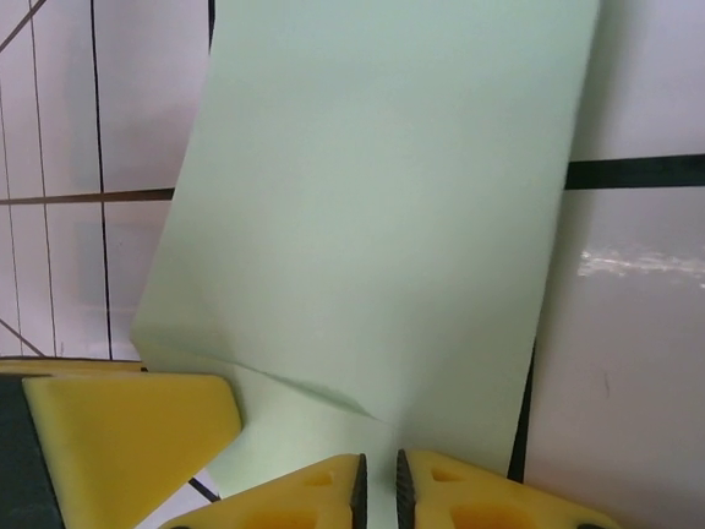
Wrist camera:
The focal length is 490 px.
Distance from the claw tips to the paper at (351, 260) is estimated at 1.7 inches.
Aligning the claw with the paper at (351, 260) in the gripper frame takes 0.3 inches to the left and 1.4 inches up.
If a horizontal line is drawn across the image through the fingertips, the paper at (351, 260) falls above it.
